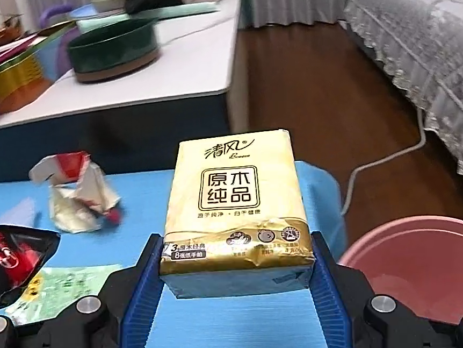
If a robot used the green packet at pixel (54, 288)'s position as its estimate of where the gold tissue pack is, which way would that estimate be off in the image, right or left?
left

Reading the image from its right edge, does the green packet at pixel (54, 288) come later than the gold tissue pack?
yes

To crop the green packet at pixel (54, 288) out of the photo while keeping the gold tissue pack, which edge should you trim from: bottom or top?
bottom

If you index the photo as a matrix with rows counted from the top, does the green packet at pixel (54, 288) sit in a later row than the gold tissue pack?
yes

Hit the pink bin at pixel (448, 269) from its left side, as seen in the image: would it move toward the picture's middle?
no

